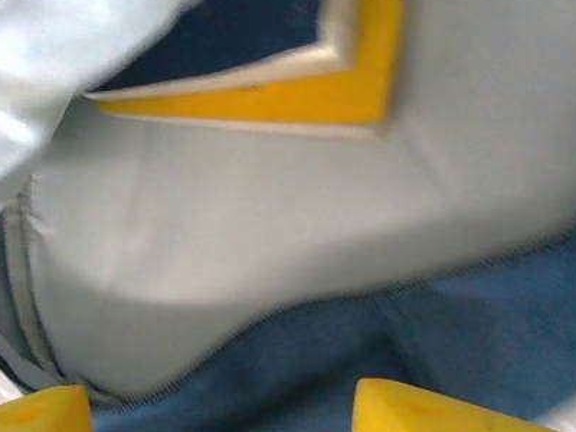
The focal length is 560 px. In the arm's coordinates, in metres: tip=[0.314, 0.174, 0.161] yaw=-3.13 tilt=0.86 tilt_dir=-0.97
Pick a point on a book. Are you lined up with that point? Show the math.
Book: pixel (277, 20)
Spot straight below the gripper: (425, 365)
Gap right in the image ≈ -0.024 m
Gap up in the image ≈ 0.118 m
Image right, in the arm's axes = (cos(yaw), sin(yaw)) = (cos(-3.13), sin(-3.13)) = (-1.000, -0.012)
Image up, in the arm's axes = (-sin(yaw), cos(yaw)) = (0.012, -1.000)
Move = gap right * image right + gap up * image up = -0.024 * (-1.000, -0.012) + 0.118 * (0.012, -1.000) = (0.025, -0.118) m
New position = tip + move = (0.314, 0.174) + (0.025, -0.118) = (0.339, 0.056) m
Distance to move = sqrt(0.025^2 + (-0.118)^2) = 0.121 m
Lined up (within 0.02 m)? 0.121 >= 0.02, so no
